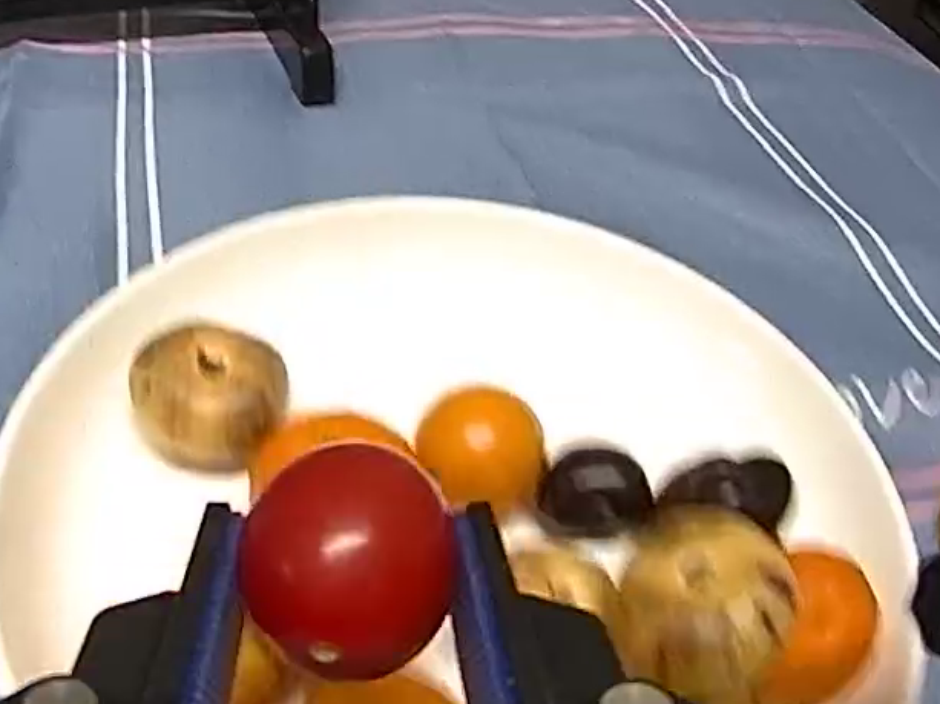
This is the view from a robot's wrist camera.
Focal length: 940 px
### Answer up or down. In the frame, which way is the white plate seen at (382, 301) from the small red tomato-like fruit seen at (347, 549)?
Up.

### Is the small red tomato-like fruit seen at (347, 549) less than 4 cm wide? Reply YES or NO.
YES.

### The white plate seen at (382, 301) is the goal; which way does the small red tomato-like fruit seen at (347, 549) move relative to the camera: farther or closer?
Farther.

